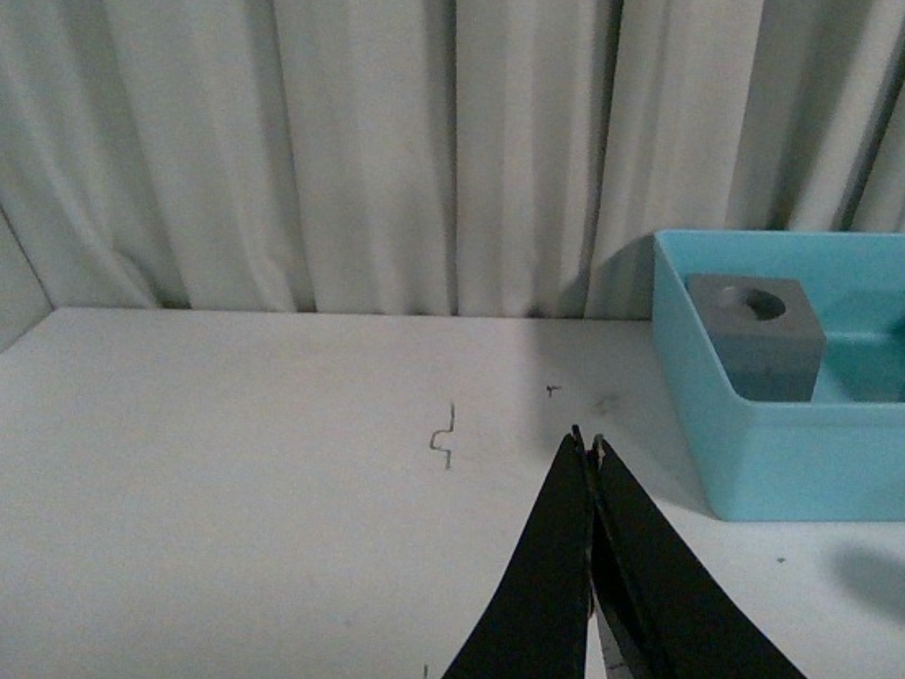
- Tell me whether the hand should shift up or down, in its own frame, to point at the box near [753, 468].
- The gripper should go down.
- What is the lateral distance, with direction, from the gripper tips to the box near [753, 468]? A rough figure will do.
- I'd say 135 mm to the right.
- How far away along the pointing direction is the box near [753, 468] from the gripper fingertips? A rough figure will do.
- Close to 208 mm.
